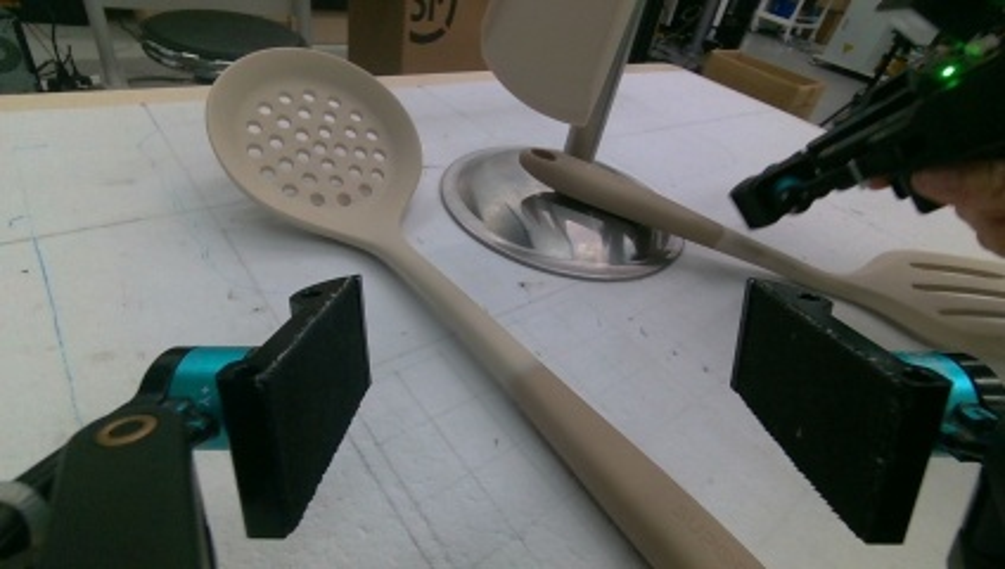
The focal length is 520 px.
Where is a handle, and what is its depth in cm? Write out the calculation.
Position in the image: (577, 178)
Edges: (520, 156), (830, 275)
Size in the image = sqrt((830 - 520)**2 + (275 - 156)**2) = 332 px
Actual size ~ 18.7 cm
Depth = focal length * actual size / size in the image = 520 * 18.7 / 332 = 29.3 cm
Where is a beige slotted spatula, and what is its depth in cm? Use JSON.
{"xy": [309, 124], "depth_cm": 26.4}
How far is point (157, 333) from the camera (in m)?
0.186
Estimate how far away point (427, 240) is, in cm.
26.1
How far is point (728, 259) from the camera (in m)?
0.301
